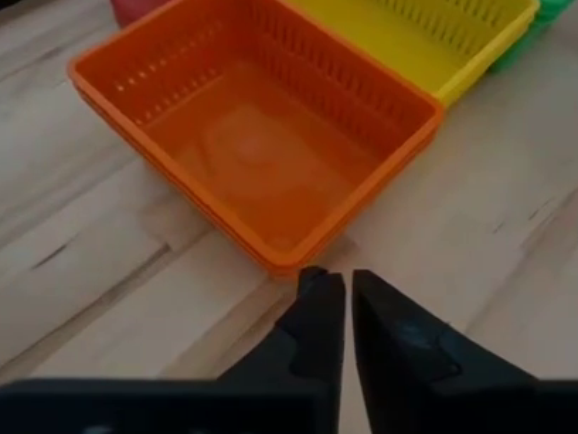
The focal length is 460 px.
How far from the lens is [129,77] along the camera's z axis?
10.34 inches

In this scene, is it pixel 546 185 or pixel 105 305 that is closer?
pixel 105 305

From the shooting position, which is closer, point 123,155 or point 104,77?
point 104,77

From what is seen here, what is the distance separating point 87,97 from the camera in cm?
23.0

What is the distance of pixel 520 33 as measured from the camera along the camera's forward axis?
0.902 ft

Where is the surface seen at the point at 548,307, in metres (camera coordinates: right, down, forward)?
(0.148, 0.051, 0.252)

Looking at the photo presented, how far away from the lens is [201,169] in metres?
0.280

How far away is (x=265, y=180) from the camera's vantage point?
278mm

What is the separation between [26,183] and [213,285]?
13.1 centimetres

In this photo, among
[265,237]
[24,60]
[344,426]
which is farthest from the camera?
[24,60]

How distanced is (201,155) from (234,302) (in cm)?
9.4

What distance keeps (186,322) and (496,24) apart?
0.880 feet

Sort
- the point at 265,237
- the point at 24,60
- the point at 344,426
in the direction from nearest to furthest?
the point at 344,426
the point at 265,237
the point at 24,60

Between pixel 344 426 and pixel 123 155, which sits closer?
pixel 344 426

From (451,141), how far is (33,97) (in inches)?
11.00

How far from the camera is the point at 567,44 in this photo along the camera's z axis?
0.348 m

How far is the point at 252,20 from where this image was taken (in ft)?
0.908

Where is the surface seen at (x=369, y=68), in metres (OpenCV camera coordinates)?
(0.041, -0.076, 0.234)

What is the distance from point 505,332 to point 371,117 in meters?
0.140

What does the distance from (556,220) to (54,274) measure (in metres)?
0.296

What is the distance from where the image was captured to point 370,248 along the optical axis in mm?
266

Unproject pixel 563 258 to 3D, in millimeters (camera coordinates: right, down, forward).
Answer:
(164, 25, 265)

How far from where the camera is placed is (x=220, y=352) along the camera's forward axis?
23.9cm
